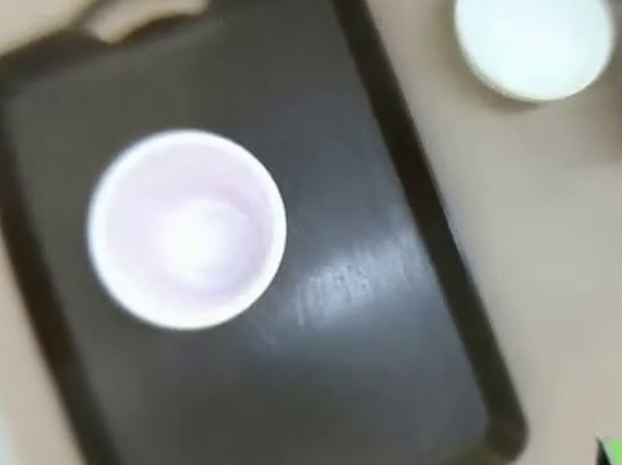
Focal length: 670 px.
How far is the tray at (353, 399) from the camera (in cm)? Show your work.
Real size ~ 29.0 cm
Opposite edges: (40, 345), (435, 195)
Size in the image = sqrt((435 - 40)**2 + (345 - 195)**2) = 423 px
Distance = focal length * real size / size in the image = 670 * 29.0 / 423 = 45.9 cm
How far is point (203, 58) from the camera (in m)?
0.445
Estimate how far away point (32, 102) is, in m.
0.417
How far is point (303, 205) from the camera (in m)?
0.454
